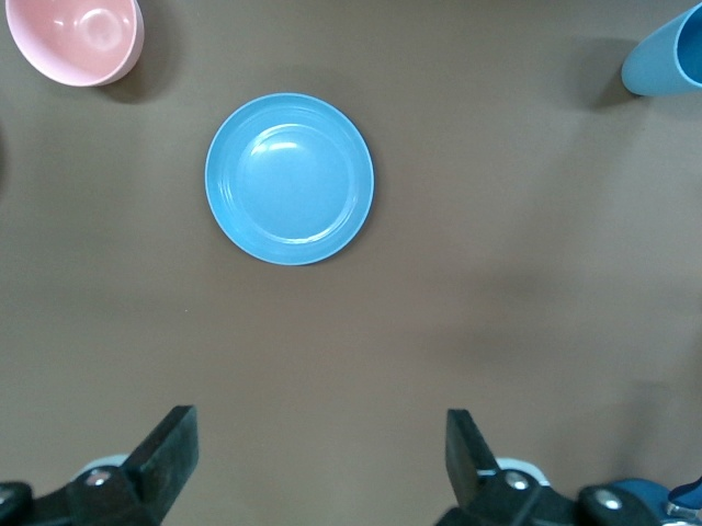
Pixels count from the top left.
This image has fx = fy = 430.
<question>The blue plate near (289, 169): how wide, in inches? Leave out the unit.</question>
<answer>7.8</answer>
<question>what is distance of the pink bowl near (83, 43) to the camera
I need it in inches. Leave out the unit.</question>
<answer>19.1</answer>
